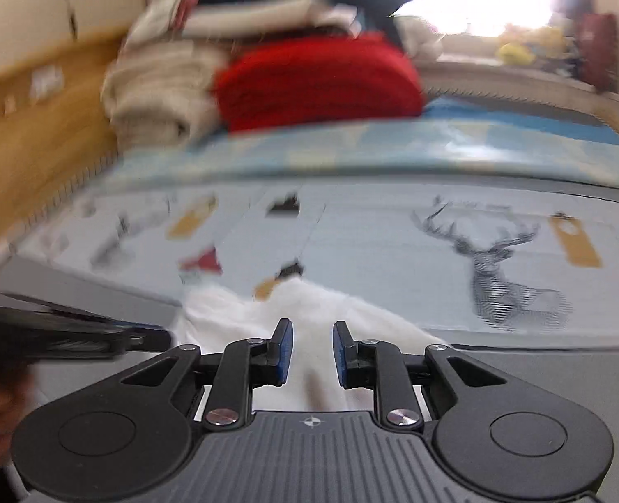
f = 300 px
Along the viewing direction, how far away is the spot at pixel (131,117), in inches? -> The estimated depth of the spot at pixel (131,117) from the camera is 37.8 inches.
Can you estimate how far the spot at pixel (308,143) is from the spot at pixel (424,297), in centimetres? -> As the crow flies, the spot at pixel (424,297) to the spot at pixel (308,143) is 53.8 centimetres.
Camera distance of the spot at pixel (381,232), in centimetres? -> Measured from the camera, the spot at pixel (381,232) is 41.8 centimetres away.
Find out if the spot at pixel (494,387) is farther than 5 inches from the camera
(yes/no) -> No
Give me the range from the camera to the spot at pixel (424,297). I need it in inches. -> From where the picture was taken, the spot at pixel (424,297) is about 12.4 inches away.
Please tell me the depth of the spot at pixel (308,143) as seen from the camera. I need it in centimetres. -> The distance from the camera to the spot at pixel (308,143) is 73.2 centimetres.
